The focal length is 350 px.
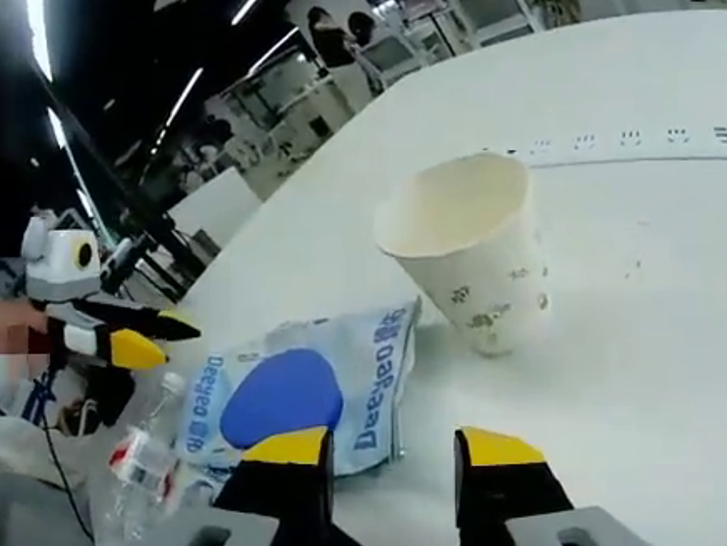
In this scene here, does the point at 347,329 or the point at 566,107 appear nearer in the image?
the point at 347,329

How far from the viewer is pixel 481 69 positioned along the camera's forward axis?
562 millimetres

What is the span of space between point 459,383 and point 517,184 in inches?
3.98

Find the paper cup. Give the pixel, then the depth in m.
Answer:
(476, 251), 0.113 m

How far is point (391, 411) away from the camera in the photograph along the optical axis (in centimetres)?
14.4

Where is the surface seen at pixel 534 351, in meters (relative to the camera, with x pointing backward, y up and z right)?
(-0.155, -0.038, 0.083)

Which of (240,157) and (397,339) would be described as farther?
(240,157)

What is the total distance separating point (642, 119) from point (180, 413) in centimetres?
47.8

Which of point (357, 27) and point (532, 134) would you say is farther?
point (357, 27)

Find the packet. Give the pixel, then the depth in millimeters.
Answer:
(294, 393), 210 millimeters

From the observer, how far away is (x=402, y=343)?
17.7 cm

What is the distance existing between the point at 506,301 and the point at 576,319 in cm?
5.3

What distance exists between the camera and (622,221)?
0.554 ft

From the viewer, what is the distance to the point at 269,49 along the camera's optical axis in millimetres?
4286

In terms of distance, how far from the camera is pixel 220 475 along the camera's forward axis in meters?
0.203

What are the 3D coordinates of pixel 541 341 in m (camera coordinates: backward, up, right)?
(-0.156, -0.034, 0.087)

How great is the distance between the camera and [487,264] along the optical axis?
0.118 meters

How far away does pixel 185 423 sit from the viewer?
25.0 centimetres

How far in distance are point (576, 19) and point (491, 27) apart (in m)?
0.659
